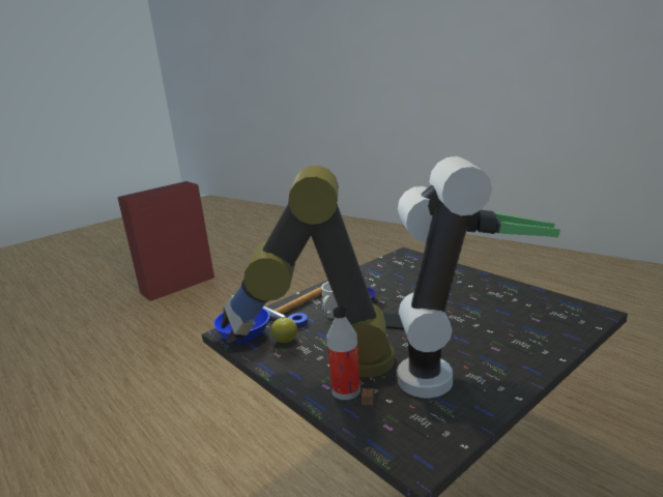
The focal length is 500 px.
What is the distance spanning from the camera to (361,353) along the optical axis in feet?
3.989

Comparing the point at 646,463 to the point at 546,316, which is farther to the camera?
the point at 646,463

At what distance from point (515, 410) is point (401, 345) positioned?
1.157 feet

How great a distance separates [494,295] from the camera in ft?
5.173

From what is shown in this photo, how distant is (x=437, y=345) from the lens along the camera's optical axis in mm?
1102

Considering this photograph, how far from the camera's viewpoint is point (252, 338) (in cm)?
140.3

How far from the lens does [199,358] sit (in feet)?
8.949

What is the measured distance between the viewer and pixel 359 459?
1.014 meters

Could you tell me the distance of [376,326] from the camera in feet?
3.904

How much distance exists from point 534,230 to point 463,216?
16.3 cm

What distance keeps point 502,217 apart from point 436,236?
0.185 meters

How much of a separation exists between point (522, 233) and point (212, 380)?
75.28 inches

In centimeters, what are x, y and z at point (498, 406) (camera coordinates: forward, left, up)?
(109.9, -36.5, -34.5)

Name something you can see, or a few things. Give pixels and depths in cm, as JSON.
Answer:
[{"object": "bottle", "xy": [343, 356], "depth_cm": 111.7}]

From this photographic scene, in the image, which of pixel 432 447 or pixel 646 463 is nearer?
pixel 432 447

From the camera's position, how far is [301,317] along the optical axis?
151.1 cm

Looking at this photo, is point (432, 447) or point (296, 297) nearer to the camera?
point (432, 447)

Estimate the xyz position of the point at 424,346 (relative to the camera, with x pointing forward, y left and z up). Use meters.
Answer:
(1.101, -0.203, -0.214)
